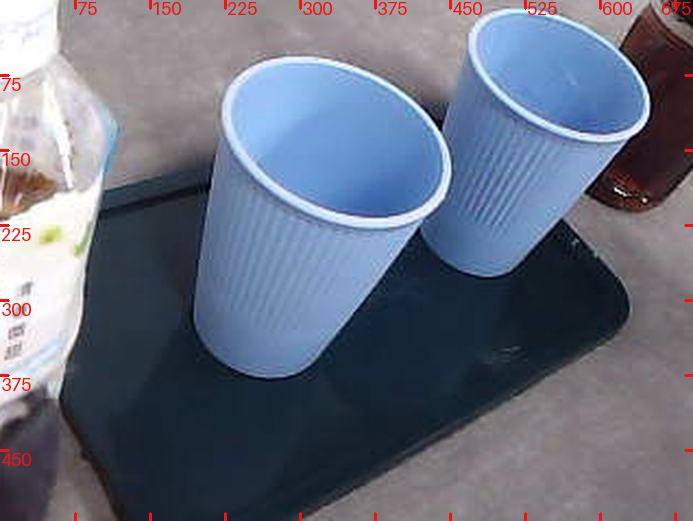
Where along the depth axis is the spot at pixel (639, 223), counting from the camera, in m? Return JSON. {"estimate_m": 0.548}
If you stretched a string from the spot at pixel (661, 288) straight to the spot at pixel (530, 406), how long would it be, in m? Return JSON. {"estimate_m": 0.125}
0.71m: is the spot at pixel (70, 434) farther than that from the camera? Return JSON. {"estimate": false}
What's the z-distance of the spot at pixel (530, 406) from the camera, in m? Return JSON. {"estimate_m": 0.440}
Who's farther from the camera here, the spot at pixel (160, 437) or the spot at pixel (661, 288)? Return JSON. {"estimate": "spot at pixel (661, 288)"}
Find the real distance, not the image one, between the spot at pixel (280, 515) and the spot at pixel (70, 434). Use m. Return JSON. {"estimate_m": 0.080}
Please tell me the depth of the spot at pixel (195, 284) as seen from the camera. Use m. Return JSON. {"estimate_m": 0.425}
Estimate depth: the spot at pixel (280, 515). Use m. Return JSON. {"estimate_m": 0.367}
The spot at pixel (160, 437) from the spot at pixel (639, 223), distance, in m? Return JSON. {"estimate_m": 0.302}
